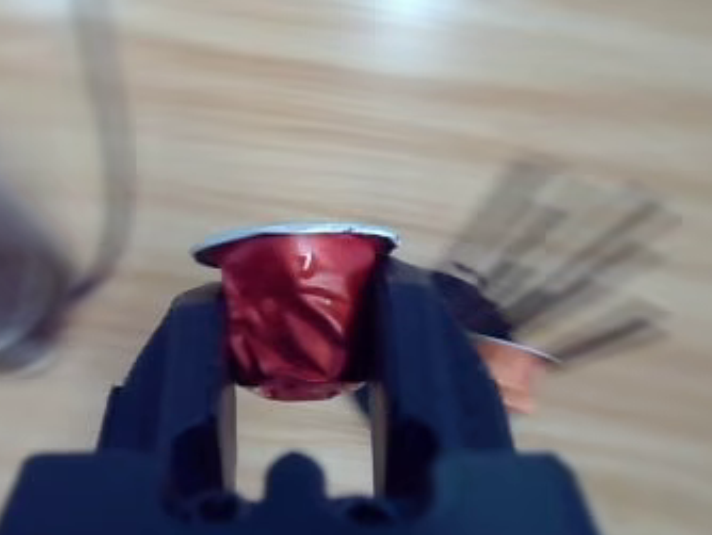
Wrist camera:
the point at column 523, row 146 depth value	0.456 meters.
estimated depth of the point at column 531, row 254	0.432 meters.
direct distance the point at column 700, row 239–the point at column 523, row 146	0.134 meters.
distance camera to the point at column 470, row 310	0.398 meters.
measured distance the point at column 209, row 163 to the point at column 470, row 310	0.192 meters.
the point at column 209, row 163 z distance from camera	0.415 meters.
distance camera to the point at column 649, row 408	0.410 meters.
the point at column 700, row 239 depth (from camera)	0.455 meters.
